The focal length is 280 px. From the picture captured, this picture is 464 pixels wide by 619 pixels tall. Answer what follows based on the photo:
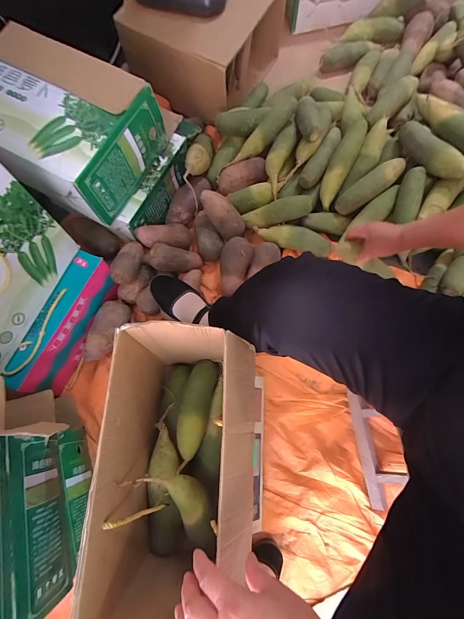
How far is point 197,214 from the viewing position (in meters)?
0.810

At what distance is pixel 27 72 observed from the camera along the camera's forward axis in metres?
0.654

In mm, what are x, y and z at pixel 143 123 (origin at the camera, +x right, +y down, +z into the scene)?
(-188, -382, 655)

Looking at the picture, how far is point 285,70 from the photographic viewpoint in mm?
1030

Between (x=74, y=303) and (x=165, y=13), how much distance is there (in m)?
0.845

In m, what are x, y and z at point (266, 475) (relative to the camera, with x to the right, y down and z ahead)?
(0.079, 0.387, 0.595)

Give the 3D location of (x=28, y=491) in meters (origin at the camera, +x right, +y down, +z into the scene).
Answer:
(-0.315, 0.285, 0.394)

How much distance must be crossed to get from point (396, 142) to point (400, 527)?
0.854 meters

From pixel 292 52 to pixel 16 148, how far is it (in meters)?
0.972

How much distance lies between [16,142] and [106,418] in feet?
1.982

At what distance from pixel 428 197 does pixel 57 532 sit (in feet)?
3.381

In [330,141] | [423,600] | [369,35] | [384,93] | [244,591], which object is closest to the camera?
[244,591]

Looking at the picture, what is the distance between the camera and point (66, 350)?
64.5 cm

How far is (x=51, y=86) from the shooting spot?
2.088 feet

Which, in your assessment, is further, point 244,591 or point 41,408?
point 41,408

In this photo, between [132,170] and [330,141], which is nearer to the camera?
[132,170]

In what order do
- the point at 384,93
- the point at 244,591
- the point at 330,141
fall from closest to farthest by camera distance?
the point at 244,591, the point at 330,141, the point at 384,93

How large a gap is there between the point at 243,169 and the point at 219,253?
9.95 inches

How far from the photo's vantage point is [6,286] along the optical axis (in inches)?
20.95

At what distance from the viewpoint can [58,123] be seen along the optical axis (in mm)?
607

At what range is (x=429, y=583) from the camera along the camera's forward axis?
293 mm

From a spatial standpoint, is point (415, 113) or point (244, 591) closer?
point (244, 591)

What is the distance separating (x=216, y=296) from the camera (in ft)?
2.504
